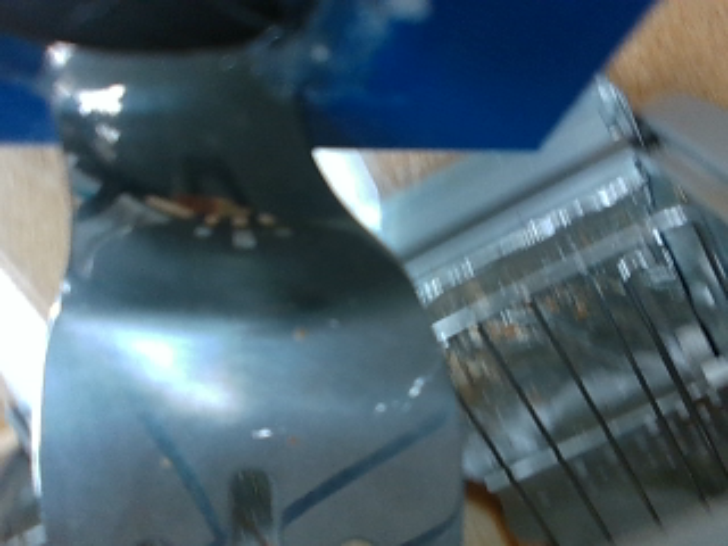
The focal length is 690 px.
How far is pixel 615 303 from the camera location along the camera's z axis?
0.29 m

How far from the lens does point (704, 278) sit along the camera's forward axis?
9.72 inches

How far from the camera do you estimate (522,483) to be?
30.6 cm

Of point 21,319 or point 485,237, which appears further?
point 21,319

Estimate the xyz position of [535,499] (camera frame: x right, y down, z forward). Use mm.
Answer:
(70, 100, 306)

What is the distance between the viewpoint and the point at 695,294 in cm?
27.1

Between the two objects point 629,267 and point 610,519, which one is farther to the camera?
point 610,519

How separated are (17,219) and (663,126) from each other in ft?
0.96

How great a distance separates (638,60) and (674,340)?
0.409 ft

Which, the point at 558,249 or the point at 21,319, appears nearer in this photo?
the point at 558,249

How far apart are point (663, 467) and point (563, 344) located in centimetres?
6.7

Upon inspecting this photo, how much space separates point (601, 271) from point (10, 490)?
0.26 m

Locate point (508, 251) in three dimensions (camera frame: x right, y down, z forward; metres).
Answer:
(0.049, -0.007, 0.255)

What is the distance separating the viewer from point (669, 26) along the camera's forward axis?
306mm

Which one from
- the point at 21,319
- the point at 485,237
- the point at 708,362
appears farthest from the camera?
the point at 21,319

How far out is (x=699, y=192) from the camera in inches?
8.01

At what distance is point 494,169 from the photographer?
26.2cm

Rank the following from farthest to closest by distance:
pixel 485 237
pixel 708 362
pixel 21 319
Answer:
pixel 21 319, pixel 708 362, pixel 485 237

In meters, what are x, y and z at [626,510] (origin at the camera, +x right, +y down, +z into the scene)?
(0.110, 0.105, 0.307)

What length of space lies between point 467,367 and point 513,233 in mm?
72

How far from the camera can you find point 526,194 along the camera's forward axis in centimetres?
26.0

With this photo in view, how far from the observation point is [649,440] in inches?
11.59
